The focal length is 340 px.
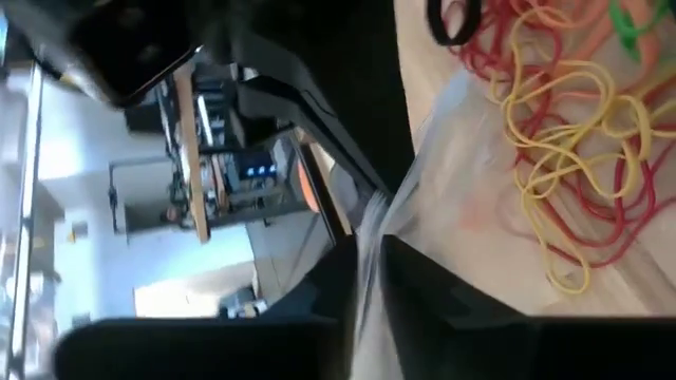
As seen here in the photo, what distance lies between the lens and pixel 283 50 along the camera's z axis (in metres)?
0.108

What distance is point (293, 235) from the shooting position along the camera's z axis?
3840 mm

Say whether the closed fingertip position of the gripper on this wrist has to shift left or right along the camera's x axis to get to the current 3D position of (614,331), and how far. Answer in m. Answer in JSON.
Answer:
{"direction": "right", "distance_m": 0.018}

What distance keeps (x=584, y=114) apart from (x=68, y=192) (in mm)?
4758

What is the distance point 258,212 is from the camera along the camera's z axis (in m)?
2.213

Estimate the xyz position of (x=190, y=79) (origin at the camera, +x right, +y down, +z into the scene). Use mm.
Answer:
(-481, -365, 1095)

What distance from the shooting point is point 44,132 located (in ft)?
12.049

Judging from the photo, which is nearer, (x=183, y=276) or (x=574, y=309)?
(x=574, y=309)

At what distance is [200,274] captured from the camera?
4.370m

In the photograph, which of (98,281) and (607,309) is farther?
(98,281)

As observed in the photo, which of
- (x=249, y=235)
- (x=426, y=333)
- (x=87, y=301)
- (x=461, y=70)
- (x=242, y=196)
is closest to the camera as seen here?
(x=426, y=333)

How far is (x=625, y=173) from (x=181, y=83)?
3.834 feet

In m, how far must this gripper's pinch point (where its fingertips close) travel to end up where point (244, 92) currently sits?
0.083

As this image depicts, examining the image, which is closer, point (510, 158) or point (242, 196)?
point (510, 158)

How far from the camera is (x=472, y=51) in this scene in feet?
0.813

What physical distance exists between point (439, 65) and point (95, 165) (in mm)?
4565

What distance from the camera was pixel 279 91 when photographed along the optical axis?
0.134m

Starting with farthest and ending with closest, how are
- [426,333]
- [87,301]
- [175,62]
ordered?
[87,301] → [175,62] → [426,333]

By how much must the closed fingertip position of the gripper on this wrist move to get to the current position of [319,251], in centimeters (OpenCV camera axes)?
(-20.0, 51.9, 302.7)

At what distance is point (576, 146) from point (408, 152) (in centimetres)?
13.4

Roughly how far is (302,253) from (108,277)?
7.606ft

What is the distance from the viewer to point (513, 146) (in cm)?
23.2

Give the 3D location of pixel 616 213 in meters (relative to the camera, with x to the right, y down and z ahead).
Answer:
(0.148, 0.011, 0.181)

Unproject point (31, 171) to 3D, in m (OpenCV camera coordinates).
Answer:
(-3.030, -0.210, 3.318)

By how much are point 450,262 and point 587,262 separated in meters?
0.124

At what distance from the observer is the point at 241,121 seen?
177mm

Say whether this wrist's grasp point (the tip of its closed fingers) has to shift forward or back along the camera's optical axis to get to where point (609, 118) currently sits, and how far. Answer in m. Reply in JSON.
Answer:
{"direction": "forward", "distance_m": 0.066}
